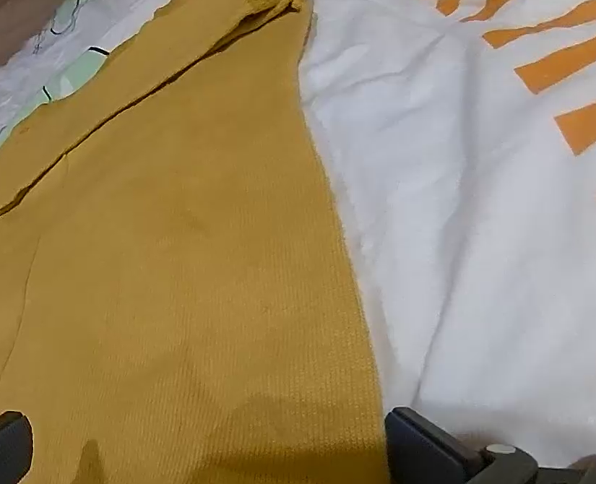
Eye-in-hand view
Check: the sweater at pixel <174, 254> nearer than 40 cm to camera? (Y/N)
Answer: Y.
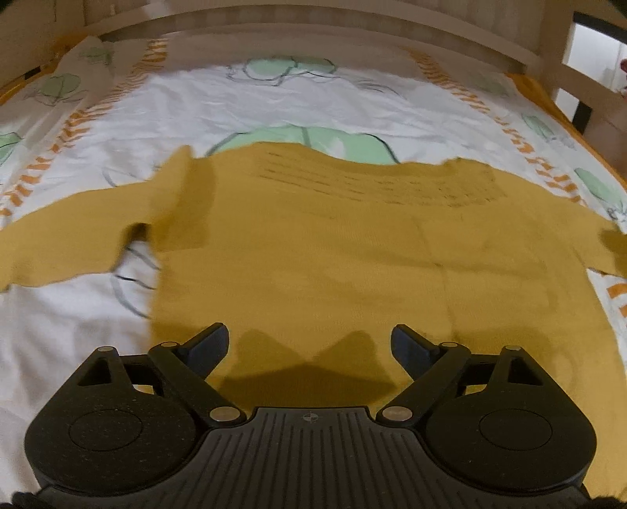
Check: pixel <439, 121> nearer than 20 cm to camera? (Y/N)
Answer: N.
